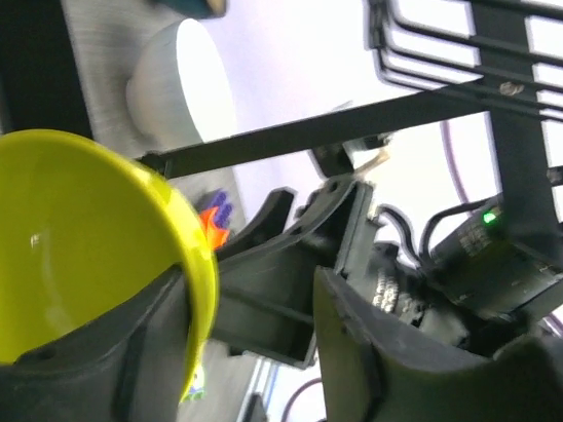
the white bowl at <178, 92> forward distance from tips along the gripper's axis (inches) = 8.3
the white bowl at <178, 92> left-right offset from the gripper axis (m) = 0.059 left
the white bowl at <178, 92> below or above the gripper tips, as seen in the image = above
